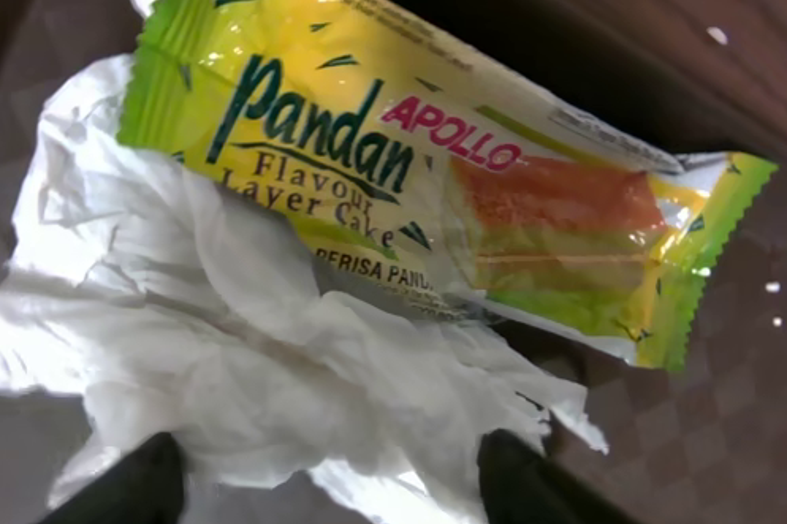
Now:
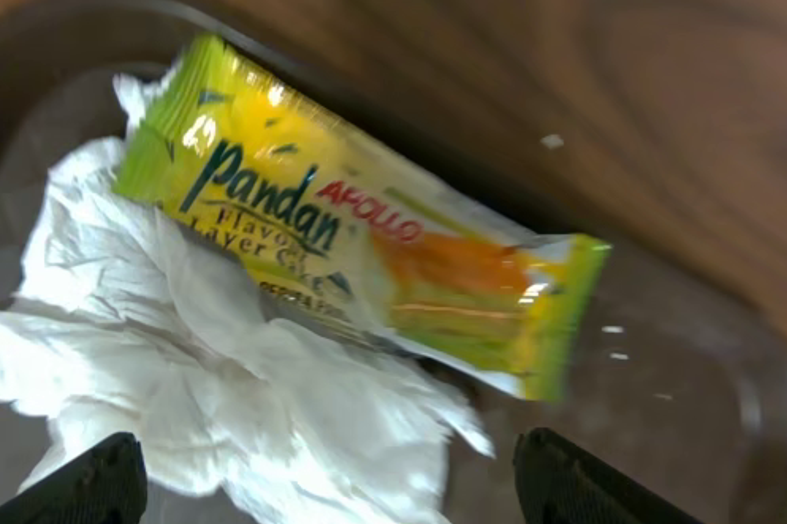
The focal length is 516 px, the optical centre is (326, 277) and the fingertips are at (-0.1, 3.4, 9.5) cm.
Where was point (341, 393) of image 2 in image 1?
[415, 377]
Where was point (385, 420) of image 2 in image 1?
[468, 408]
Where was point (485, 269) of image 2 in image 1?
[600, 202]
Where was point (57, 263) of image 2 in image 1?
[57, 220]
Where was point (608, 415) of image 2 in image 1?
[753, 391]
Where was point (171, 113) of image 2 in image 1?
[180, 24]
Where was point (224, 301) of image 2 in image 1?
[269, 270]
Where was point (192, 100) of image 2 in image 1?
[206, 3]
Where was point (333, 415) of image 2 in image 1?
[407, 403]
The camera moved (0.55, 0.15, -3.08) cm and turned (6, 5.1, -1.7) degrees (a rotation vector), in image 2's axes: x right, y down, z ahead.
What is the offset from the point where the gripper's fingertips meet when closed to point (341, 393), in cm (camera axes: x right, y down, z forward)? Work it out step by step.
In image 1: (415, 377)
Lens distortion: small
Corrected for the turn = (415, 377) rotated by (-6, -5.1, 1.7) degrees = (366, 435)
Shift in y = 435 - 393 = 42 px
Pixels from centre = 435 - 277 = 158 px
Depth = (focal length * move down - pixels from centre * move ahead) / shift = (516 * 0.15 - 158 * (-3.08)) / 42 = (77.4 - (-486.64)) / 42 = 564.04 / 42 = 13.4 cm
Right of the camera = (x - centre x) * depth / focal length = (341 - 326) * 13.4 / 516 = 0.4 cm
Down from the camera = (y - centre y) * depth / focal length = (393 - 277) * 13.4 / 516 = 3.0 cm
Offset = (right, down, depth) - fingertips = (0.4, 3.0, 13.4) - (-0.1, 3.4, 9.5) = (0.5, -0.4, 3.9) cm
Between the fingers? no
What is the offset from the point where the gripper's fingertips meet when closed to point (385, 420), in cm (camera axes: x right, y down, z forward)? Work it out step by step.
In image 1: (468, 408)
Lens distortion: small
Corrected for the turn = (468, 408) rotated by (-6, -5.1, 1.7) degrees = (419, 468)
Shift in y = 468 - 420 = 48 px
Pixels from centre = 468 - 277 = 191 px
Depth = (focal length * move down - pixels from centre * move ahead) / shift = (516 * 0.15 - 191 * (-3.08)) / 48 = (77.4 - (-588.28)) / 48 = 665.68 / 48 = 13.9 cm
Right of the camera = (x - centre x) * depth / focal length = (385 - 326) * 13.9 / 516 = 1.6 cm
Down from the camera = (y - centre y) * depth / focal length = (420 - 277) * 13.9 / 516 = 3.9 cm
Offset = (right, down, depth) - fingertips = (1.6, 3.9, 13.9) - (-0.1, 3.4, 9.5) = (1.7, 0.5, 4.4) cm
Between the fingers? no
